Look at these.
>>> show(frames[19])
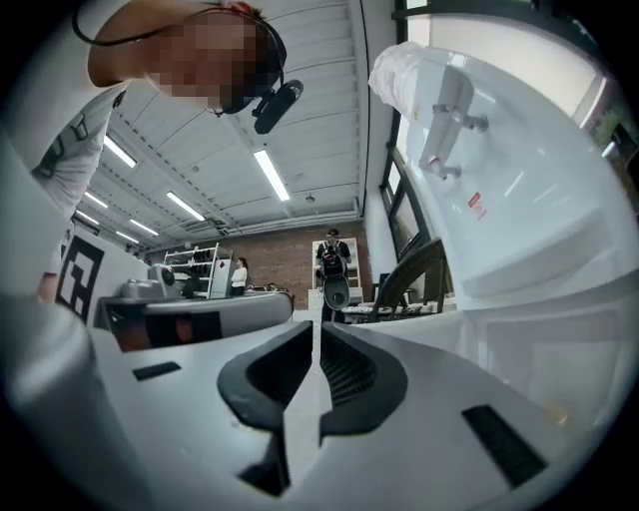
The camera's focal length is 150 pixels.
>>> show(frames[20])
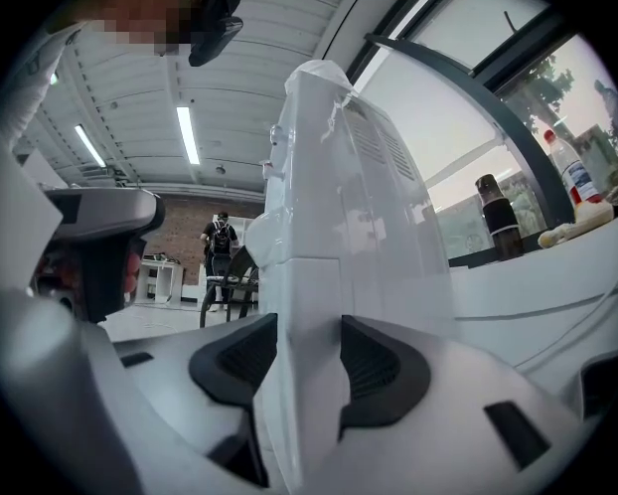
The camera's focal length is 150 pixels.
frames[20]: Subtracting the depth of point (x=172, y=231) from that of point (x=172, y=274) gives -0.52 meters.
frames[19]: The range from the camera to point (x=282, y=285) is 3.51 meters.
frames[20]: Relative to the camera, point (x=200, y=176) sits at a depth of 2.86 meters.
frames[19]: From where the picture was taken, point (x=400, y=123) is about 1.44 meters away.
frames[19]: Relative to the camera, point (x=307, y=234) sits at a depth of 3.82 meters.
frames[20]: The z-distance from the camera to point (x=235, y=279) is 0.57 meters.
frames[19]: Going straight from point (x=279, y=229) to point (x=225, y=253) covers 1.69 meters.
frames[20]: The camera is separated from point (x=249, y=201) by 3.49 meters.
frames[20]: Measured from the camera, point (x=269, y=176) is 0.35 meters away.
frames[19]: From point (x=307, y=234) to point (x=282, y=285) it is 1.39 meters.
